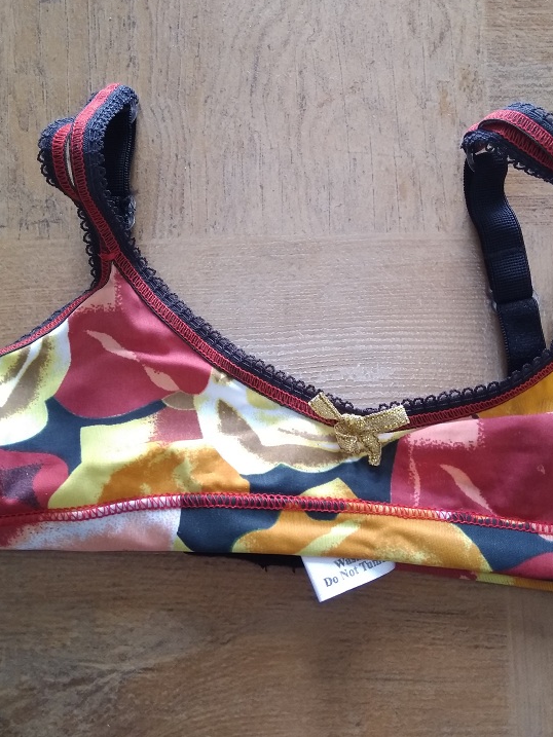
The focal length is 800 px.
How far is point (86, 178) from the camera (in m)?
0.318
